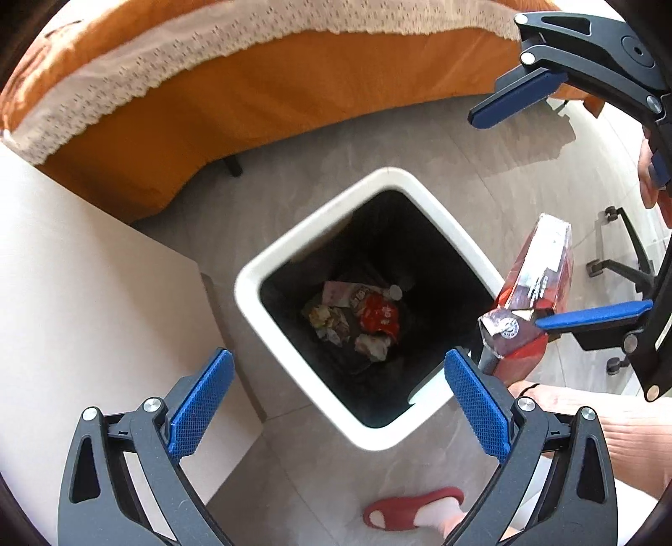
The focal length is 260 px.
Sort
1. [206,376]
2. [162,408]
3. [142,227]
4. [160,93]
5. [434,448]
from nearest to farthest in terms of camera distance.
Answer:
[162,408], [206,376], [160,93], [434,448], [142,227]

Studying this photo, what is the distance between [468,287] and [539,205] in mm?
585

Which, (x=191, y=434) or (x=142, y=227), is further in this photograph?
(x=142, y=227)

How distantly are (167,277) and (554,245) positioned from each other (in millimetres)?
416

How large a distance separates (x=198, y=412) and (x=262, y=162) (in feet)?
2.027

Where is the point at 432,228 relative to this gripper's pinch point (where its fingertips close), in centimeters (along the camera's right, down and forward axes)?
(9.6, -8.7, 11.0)

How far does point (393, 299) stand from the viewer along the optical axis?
1.578 ft

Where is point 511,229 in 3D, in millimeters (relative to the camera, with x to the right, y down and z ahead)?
(446, -132, 540)

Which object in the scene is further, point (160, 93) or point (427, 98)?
point (427, 98)

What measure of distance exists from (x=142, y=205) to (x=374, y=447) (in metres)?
0.535

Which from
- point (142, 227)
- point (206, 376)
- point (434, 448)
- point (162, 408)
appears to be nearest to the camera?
point (162, 408)

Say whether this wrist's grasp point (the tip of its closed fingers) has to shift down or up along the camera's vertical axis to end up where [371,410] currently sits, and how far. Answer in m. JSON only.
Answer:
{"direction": "down", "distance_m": 0.107}

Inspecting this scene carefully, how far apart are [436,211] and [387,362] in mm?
308

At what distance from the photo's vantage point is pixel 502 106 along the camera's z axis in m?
0.079

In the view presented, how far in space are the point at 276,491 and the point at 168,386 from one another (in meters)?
0.431

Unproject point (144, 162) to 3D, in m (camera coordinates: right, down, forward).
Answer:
(-0.314, -0.194, 0.302)

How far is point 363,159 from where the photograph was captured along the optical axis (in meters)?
0.572

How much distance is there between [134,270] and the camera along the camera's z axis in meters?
0.235

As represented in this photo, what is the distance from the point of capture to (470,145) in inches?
23.02

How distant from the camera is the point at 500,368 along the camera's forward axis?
87mm

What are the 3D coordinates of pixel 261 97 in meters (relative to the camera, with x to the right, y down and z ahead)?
(-0.118, -0.291, 0.320)

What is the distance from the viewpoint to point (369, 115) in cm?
59.9

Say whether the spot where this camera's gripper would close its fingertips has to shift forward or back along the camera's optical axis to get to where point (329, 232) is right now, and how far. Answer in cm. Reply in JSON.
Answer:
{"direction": "forward", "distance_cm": 11.7}

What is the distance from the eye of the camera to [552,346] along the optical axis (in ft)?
1.604

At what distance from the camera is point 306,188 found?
0.558m

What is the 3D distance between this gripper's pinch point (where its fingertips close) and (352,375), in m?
0.351

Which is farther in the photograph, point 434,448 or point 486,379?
point 434,448
